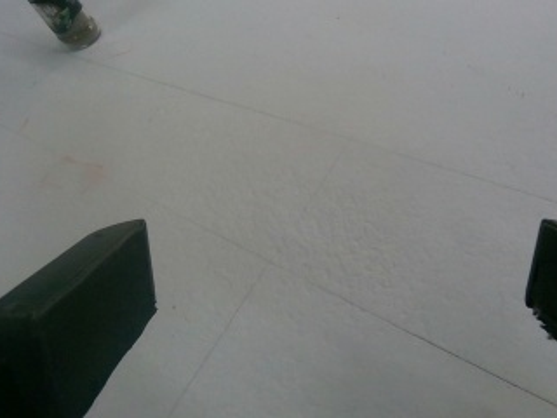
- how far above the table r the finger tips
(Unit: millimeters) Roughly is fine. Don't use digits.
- Eighty-three millimetres
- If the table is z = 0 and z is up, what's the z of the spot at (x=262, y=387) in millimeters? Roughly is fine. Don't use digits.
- Zero millimetres
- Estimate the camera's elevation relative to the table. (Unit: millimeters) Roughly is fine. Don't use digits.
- One hundred eighty-two millimetres
